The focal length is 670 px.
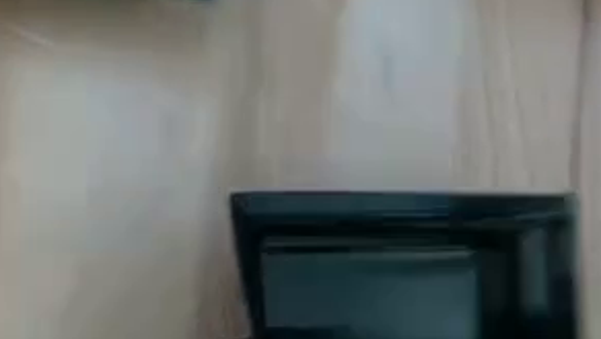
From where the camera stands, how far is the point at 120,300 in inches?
4.40

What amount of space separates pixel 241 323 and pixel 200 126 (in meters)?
0.036

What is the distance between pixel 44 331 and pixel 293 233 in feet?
0.153

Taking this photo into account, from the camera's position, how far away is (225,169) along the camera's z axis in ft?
0.397

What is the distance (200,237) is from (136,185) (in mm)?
15

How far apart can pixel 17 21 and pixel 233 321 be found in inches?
2.58

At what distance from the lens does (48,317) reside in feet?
0.353

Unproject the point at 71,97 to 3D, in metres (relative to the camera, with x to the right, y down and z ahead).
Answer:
(-0.040, -0.013, 0.114)

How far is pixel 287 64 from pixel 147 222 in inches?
1.56

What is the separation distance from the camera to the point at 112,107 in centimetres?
11.6

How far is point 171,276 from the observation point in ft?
0.378

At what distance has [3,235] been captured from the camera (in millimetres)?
107

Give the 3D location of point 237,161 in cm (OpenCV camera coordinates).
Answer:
(-1.2, -0.1, 12.2)

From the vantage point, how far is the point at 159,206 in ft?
0.382

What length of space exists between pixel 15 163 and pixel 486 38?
93 millimetres

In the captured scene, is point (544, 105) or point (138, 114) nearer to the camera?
point (138, 114)

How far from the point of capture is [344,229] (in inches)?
4.76

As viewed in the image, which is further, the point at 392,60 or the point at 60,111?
the point at 392,60

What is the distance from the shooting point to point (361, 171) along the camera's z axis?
12.9 cm

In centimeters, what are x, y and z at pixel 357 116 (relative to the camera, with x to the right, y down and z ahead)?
(1.0, -1.0, 13.0)

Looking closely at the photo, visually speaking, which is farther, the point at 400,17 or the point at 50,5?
the point at 400,17
